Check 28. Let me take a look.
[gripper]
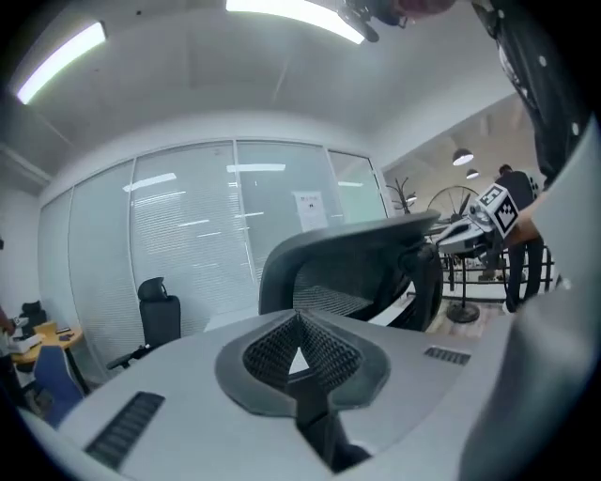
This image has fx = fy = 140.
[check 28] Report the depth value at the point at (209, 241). 1.04 m
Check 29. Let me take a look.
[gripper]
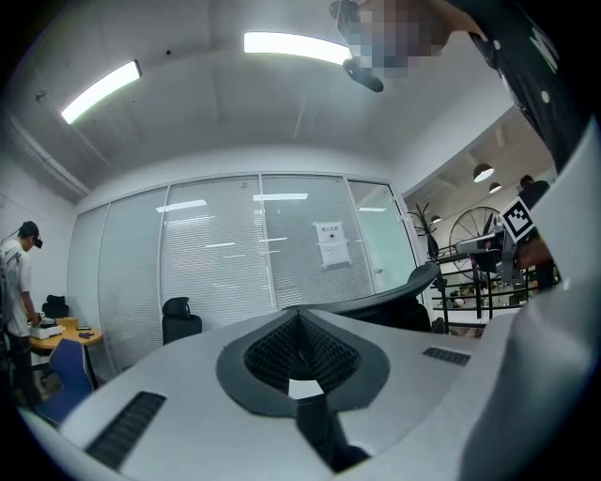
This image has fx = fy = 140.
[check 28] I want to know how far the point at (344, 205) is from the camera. 1.63 m
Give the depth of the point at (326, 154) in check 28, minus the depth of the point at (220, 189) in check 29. 0.28 m
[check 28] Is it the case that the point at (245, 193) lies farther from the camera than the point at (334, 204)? no
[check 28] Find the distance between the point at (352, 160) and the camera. 1.82 m
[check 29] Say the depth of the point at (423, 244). 1.66 m
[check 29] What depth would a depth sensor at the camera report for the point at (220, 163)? 1.41 m
